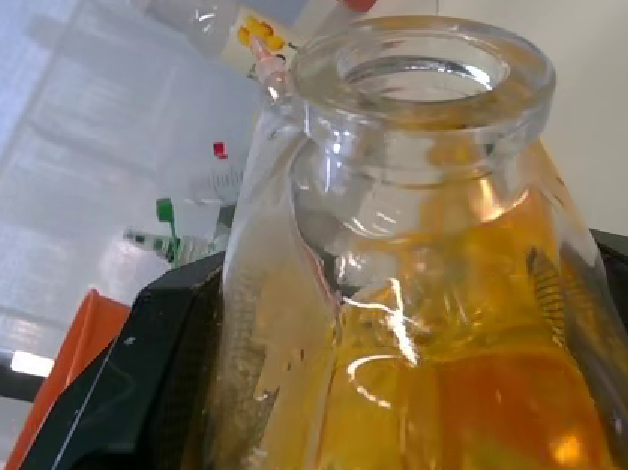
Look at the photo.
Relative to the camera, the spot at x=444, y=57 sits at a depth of 9 centimetres.
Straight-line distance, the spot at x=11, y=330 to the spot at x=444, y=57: 69 centimetres.
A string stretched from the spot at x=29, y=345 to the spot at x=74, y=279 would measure 9 centimetres.
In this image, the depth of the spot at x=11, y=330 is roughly 68 centimetres.
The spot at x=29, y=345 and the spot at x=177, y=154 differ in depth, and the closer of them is the spot at x=29, y=345.
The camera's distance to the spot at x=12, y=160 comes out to 75 centimetres.
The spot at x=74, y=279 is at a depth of 73 centimetres.
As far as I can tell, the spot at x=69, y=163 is 78 centimetres from the camera.
